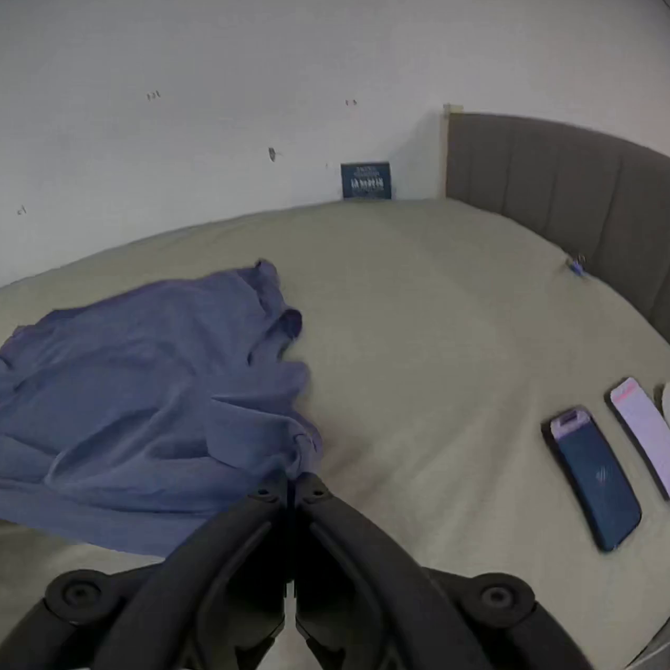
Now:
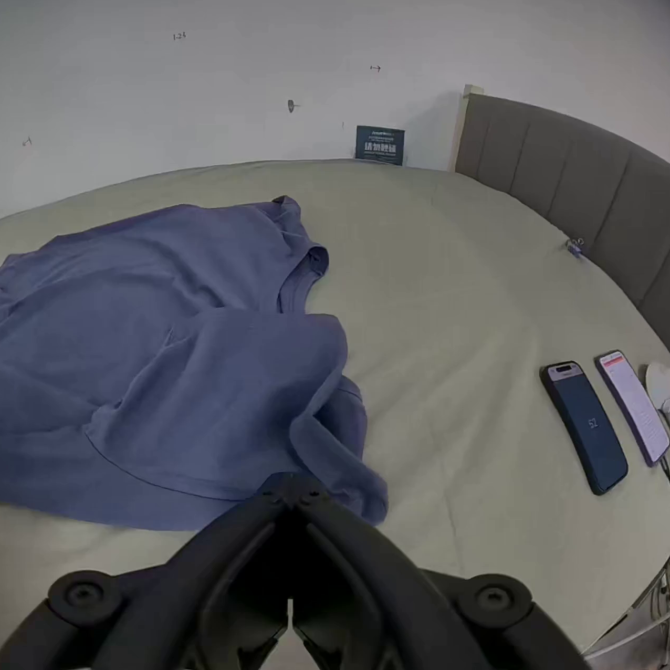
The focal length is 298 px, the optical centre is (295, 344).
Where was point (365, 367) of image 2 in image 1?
[343, 454]
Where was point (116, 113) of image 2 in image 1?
[104, 178]
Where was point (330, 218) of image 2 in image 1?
[313, 277]
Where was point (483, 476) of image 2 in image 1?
[469, 560]
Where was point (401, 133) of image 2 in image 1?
[386, 165]
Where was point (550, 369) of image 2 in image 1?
[552, 423]
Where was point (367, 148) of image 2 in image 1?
[354, 186]
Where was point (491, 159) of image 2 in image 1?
[478, 180]
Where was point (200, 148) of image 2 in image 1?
[189, 207]
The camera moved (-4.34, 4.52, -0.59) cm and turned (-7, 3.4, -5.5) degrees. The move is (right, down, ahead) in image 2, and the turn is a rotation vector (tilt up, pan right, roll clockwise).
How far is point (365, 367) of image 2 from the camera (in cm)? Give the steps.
Same point in image 1: (343, 454)
Lens distortion: small
With the camera's turn undone = (343, 454) rotated by (7, -3.4, 5.5) degrees = (315, 417)
Parallax in x = 315 - 365 = -50 px
Pixels from centre = 315 - 295 = 20 px
Depth = (focal length * move right - pixels from centre * move ahead) / parallax = (298 * (-4.34) - 20 * (-0.59)) / (-50) = (-1293.32 - (-11.8)) / (-50) = -1281.52 / (-50) = 25.6 cm
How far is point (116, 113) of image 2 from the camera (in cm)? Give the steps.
Same point in image 1: (104, 178)
Lens distortion: too large to triangulate
Estimated depth ~ 66.0 cm
